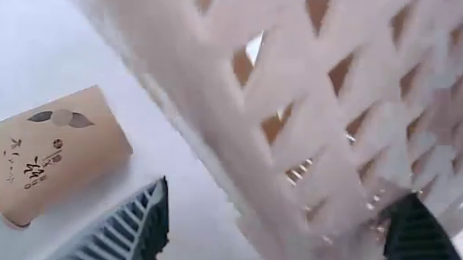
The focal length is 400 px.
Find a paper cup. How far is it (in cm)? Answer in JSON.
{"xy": [30, 159], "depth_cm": 23.9}
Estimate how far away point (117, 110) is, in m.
0.311
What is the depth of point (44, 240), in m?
0.284
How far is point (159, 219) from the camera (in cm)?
11.5
